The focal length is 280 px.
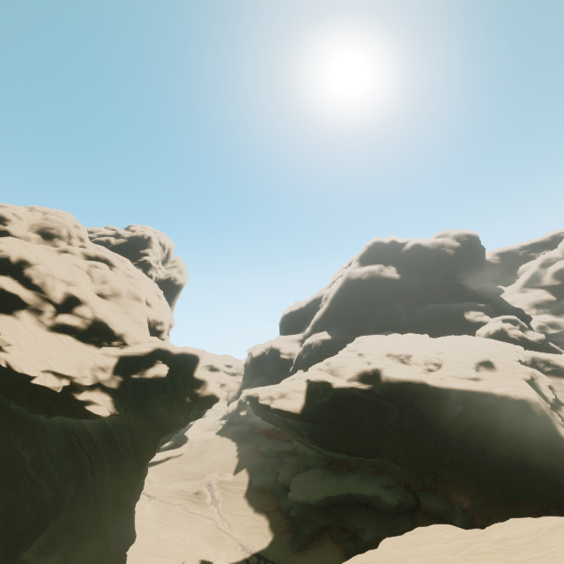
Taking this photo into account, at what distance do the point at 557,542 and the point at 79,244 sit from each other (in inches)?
1941

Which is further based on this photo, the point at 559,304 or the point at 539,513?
the point at 559,304

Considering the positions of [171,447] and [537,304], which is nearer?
[171,447]

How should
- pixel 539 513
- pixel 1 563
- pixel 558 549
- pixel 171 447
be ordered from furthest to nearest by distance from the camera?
pixel 171 447
pixel 539 513
pixel 1 563
pixel 558 549

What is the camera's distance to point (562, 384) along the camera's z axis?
3384cm

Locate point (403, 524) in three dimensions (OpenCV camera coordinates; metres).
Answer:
(11.99, 24.03, 27.91)

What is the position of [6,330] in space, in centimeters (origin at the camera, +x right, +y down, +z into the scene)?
(-2051, 364, 2100)

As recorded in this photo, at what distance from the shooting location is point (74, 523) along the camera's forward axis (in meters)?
18.7

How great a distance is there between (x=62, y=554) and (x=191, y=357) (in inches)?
566

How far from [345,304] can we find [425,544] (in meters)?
58.5

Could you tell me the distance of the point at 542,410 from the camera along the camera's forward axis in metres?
24.9

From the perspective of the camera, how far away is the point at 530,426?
24484 millimetres

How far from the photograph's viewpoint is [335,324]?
68.8 meters

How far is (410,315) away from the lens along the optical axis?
214 ft

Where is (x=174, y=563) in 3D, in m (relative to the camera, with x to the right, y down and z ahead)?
(-9.74, 25.62, 25.66)

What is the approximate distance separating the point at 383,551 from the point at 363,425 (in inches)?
762

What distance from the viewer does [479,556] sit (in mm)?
9234

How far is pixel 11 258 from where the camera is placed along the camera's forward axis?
26734mm

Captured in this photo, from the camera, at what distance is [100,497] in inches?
794

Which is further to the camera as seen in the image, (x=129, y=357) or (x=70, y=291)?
(x=70, y=291)

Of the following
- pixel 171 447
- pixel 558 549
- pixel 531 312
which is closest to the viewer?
pixel 558 549

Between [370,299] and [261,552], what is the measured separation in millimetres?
50453

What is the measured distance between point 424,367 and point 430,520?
1427 cm
